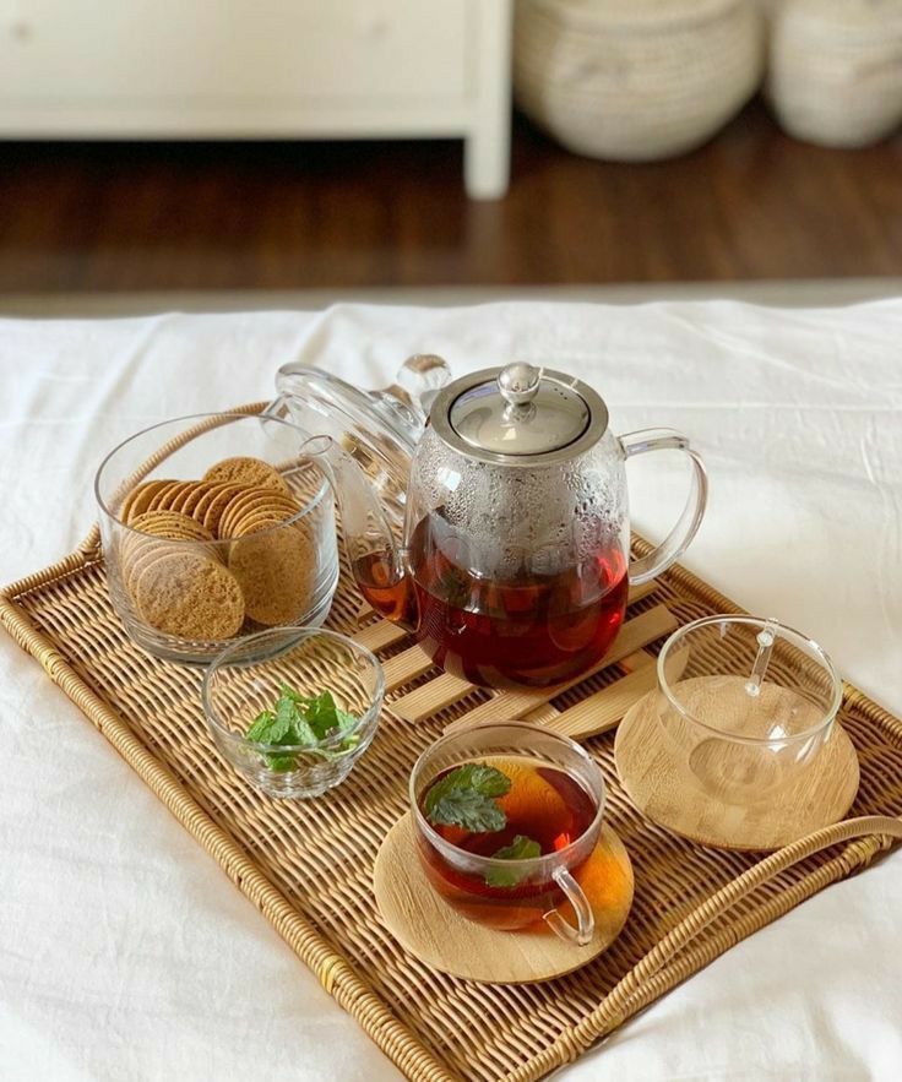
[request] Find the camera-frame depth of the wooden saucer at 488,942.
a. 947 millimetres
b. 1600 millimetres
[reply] a
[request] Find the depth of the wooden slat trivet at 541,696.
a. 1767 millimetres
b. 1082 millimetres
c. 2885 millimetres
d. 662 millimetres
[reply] b
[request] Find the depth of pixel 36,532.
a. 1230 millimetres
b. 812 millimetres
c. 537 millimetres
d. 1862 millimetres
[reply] a
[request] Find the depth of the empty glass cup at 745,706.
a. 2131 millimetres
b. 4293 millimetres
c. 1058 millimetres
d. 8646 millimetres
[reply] c
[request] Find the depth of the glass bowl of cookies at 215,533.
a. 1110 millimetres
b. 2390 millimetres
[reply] a
